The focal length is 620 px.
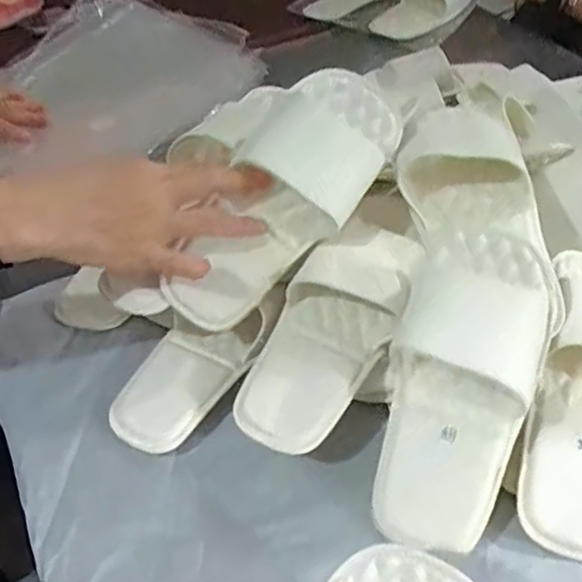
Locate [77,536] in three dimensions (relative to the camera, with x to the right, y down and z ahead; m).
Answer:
(-0.156, 0.179, 0.451)

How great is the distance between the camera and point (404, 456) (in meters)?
0.434

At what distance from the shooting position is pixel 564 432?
0.454 meters

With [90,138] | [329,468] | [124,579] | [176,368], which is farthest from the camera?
[90,138]

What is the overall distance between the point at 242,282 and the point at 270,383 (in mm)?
84

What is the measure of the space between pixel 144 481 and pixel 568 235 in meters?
0.448

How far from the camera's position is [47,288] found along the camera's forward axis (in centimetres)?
64.4

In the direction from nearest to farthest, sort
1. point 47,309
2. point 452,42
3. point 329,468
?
point 329,468, point 47,309, point 452,42

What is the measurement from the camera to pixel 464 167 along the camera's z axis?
1.558ft

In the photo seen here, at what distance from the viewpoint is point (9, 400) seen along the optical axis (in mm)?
543

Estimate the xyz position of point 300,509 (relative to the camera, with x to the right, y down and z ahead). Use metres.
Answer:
(0.007, 0.162, 0.457)

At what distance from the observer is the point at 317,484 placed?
468 millimetres

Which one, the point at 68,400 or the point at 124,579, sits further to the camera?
the point at 68,400

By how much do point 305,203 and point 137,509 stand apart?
0.882 ft

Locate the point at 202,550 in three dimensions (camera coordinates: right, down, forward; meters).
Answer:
(-0.063, 0.185, 0.440)

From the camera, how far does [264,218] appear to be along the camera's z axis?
49.8cm

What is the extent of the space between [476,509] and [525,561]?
0.051 m

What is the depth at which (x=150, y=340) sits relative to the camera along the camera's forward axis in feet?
1.871

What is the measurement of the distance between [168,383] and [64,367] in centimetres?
11.0

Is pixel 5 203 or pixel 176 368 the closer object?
pixel 5 203

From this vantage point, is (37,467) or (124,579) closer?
(124,579)

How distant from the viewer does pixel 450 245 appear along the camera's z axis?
1.477ft

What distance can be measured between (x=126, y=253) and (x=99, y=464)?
171mm
